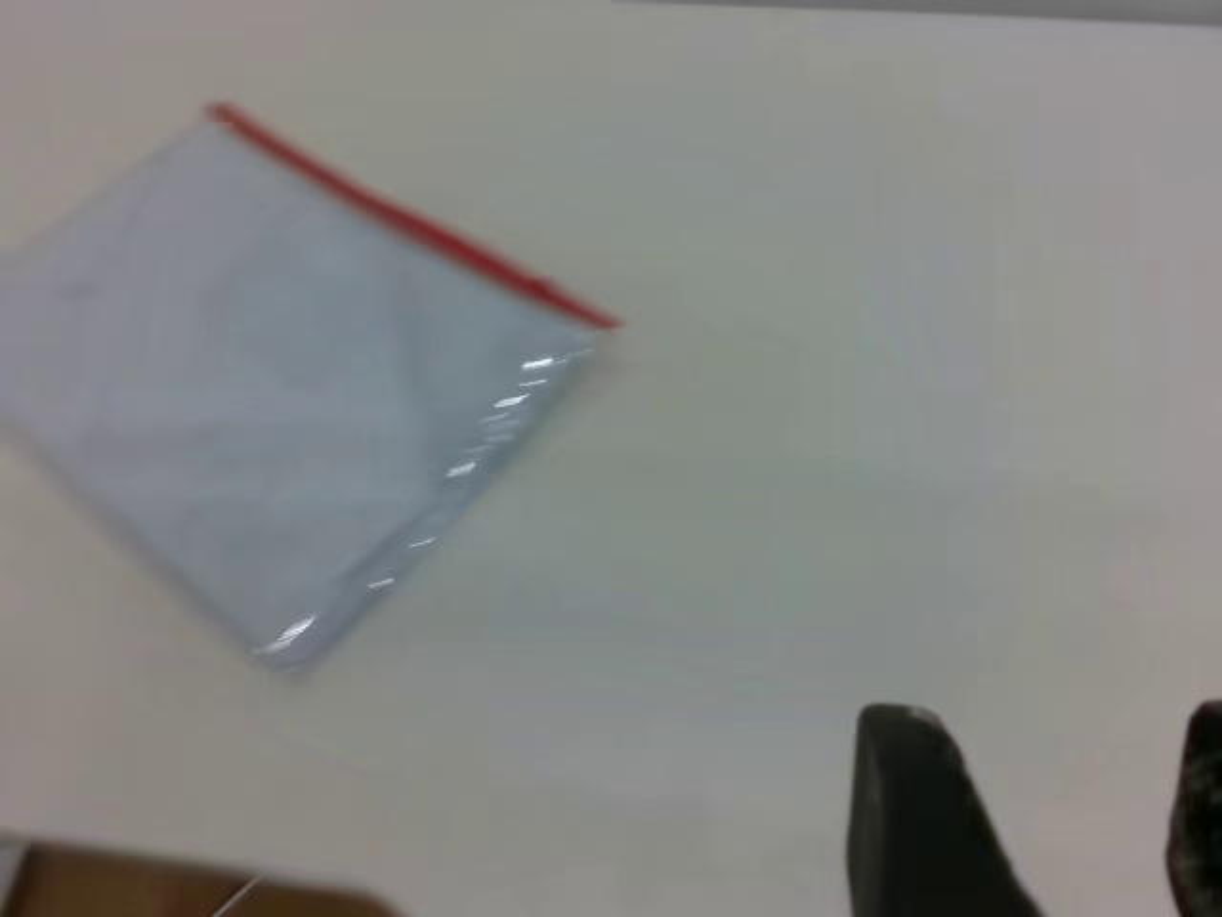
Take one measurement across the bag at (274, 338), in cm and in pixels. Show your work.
Actual size: about 22.9 cm
Edges: (110, 520), (396, 204)
Size in pixels = sqrt((396 - 110)^2 + (520 - 204)^2) = 426 px
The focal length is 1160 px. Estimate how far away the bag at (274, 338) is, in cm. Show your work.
Distance from the camera = focal length * actual size / size in pixels = 1160 * 22.9 / 426 = 62.4 cm
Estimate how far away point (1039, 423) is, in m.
0.55
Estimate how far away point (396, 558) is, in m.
0.54
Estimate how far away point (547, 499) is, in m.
0.55
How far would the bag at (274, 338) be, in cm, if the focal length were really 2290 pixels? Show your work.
Distance from the camera = focal length * actual size / size in pixels = 2290 * 22.9 / 426 = 123.1 cm
